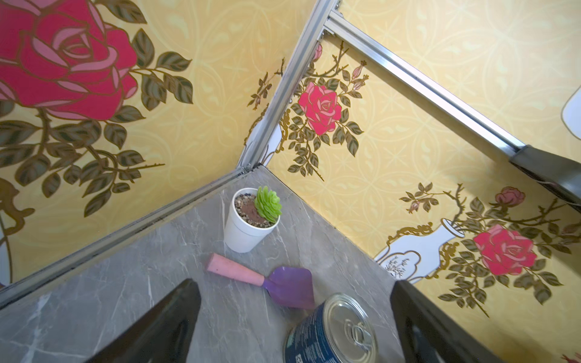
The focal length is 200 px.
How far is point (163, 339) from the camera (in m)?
0.075
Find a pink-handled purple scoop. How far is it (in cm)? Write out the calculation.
Pixel: (287, 284)
Endpoints: (217, 274), (313, 290)
Size in the image = √((313 − 217)² + (290 − 274)²) = 97 px
True size ≈ 17.9 cm
Depth = focal length × true size ÷ size in the image = 200 × 17.9 ÷ 97 = 36.9 cm
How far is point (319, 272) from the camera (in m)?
0.456
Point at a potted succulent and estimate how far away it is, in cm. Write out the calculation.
Pixel: (255, 206)
Endpoints: (244, 252), (261, 186)
Size in the image = √((261 − 244)² + (252 − 186)²) = 68 px
True size ≈ 12.4 cm
Depth = focal length × true size ÷ size in the image = 200 × 12.4 ÷ 68 = 36.5 cm
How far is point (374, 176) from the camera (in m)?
0.547
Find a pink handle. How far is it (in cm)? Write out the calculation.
Pixel: (222, 266)
Endpoints: (208, 261), (264, 279)
Size in the image = √((264 − 208)² + (279 − 261)²) = 59 px
True size ≈ 10.2 cm
Depth = focal length × true size ÷ size in the image = 200 × 10.2 ÷ 59 = 34.6 cm
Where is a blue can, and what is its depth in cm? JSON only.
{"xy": [333, 337], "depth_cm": 24.7}
